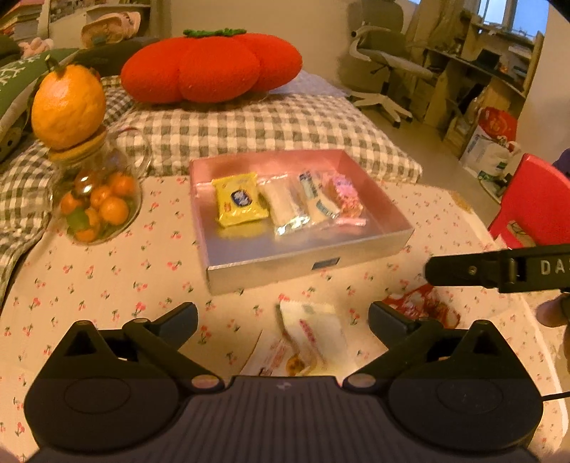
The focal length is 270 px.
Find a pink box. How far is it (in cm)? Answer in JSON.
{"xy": [254, 246], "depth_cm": 31.0}
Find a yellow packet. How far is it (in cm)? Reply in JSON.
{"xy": [236, 192], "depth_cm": 33.7}
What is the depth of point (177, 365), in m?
0.065
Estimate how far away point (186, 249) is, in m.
0.297
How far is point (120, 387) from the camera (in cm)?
4.9
